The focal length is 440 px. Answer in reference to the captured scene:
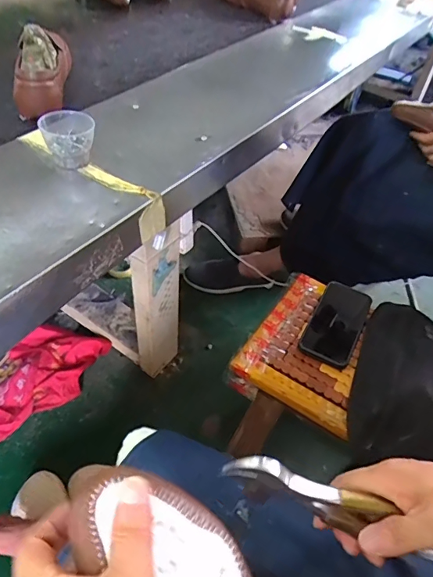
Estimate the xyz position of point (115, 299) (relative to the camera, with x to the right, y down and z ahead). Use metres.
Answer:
(-0.275, 0.029, 1.192)

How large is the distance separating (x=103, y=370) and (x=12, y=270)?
2.556 feet

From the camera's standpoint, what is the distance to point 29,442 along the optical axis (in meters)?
1.024

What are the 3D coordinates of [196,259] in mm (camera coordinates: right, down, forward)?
(-65, -93, 1436)

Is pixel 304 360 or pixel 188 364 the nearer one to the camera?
pixel 304 360

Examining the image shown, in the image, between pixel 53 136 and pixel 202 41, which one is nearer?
pixel 53 136

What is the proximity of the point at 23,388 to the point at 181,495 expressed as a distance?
2.960ft

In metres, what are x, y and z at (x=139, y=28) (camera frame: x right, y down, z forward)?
(-0.177, -0.598, 1.009)

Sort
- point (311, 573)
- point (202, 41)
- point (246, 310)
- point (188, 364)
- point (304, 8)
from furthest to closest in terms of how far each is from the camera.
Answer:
1. point (304, 8)
2. point (246, 310)
3. point (188, 364)
4. point (202, 41)
5. point (311, 573)

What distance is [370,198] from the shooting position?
3.012 ft

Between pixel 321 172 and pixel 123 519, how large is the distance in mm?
837

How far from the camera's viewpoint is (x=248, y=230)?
1.449 meters

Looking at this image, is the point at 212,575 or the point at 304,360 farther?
the point at 304,360

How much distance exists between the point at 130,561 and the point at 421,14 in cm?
160.5

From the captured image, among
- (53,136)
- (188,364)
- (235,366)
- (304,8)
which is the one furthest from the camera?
(304,8)

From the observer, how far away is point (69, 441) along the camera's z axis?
1.067 m

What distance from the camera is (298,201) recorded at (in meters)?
1.136

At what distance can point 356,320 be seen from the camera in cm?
140.2

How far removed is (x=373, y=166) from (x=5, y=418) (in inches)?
39.60

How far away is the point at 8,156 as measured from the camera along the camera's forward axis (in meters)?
0.553

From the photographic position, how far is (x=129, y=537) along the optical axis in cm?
24.5

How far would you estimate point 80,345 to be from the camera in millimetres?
1121

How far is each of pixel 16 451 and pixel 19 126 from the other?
72.2 centimetres
